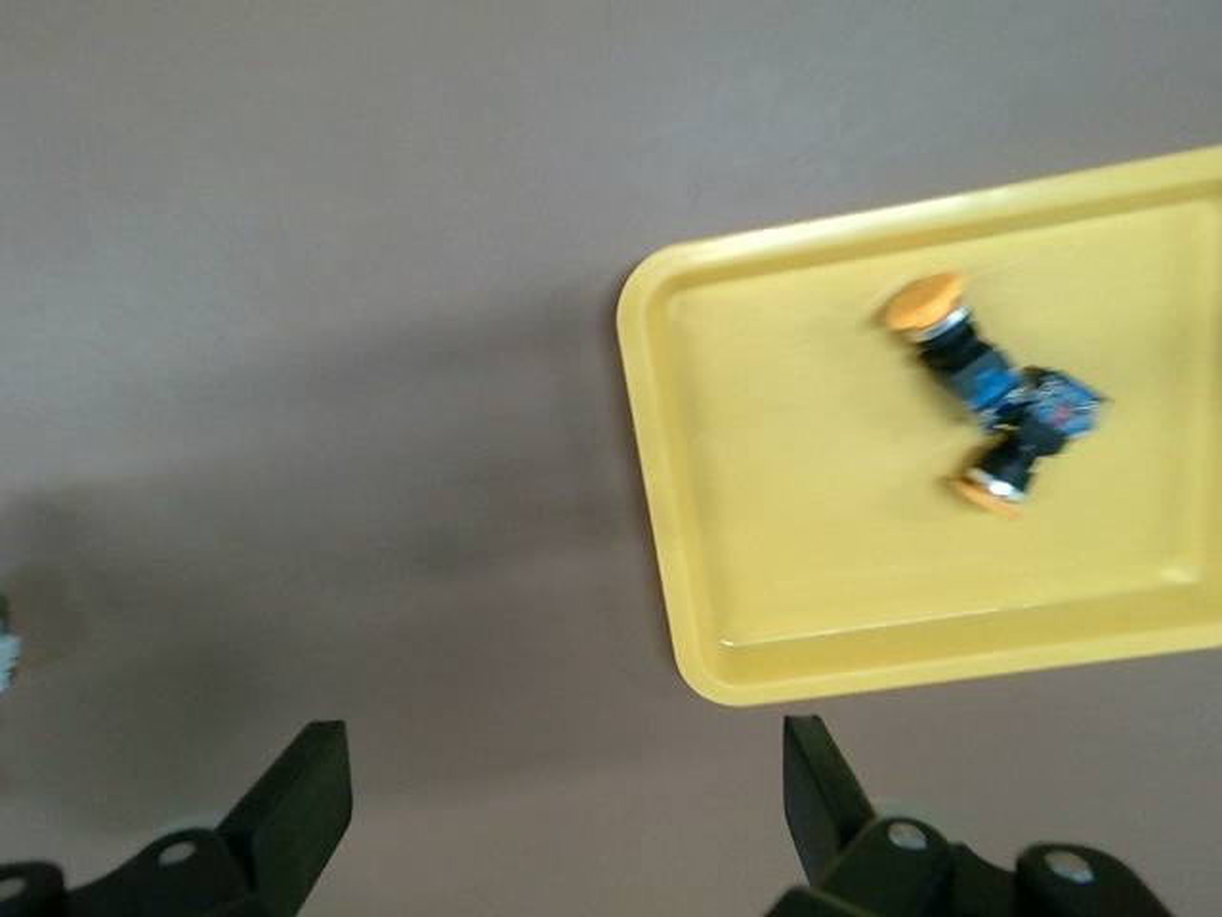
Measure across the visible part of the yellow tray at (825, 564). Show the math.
Actual span ≈ 26.3 cm
Edge pixels: (915, 204), (982, 675)
Span in pixels = sqrt((982 - 915)^2 + (675 - 204)^2) = 476 px
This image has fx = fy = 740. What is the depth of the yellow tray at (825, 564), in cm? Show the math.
Depth = focal length * actual span / span in pixels = 740 * 26.3 / 476 = 40.9 cm
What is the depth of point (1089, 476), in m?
0.408
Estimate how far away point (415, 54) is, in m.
0.359
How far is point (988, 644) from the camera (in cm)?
42.1
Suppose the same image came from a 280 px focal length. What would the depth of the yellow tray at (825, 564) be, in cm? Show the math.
Depth = focal length * actual span / span in pixels = 280 * 26.3 / 476 = 15.5 cm
